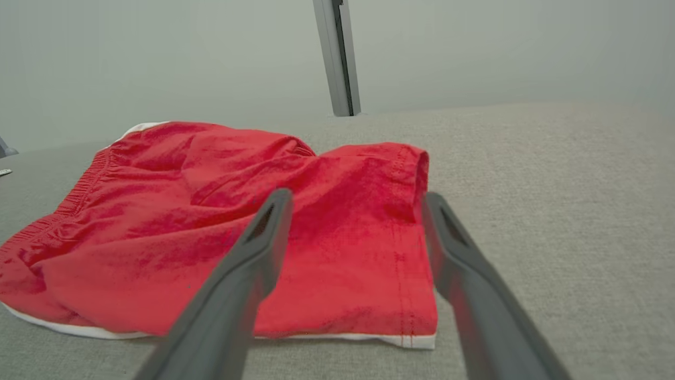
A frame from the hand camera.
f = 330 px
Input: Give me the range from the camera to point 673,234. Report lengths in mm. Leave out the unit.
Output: 190
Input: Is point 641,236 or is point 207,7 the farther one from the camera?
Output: point 207,7
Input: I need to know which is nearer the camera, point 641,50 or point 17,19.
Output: point 641,50
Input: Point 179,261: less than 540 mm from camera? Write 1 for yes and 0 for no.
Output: 1
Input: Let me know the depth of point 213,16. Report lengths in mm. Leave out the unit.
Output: 656
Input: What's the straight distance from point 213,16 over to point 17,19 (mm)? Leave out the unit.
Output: 471
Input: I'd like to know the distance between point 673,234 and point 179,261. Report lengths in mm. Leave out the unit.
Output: 319
